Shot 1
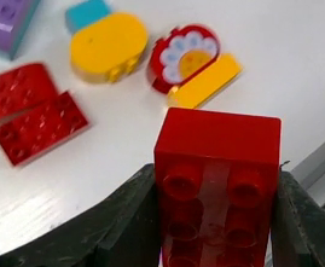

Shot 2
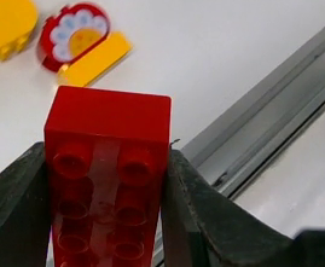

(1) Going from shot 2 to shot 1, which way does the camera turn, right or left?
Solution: Left
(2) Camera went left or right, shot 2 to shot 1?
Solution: Left
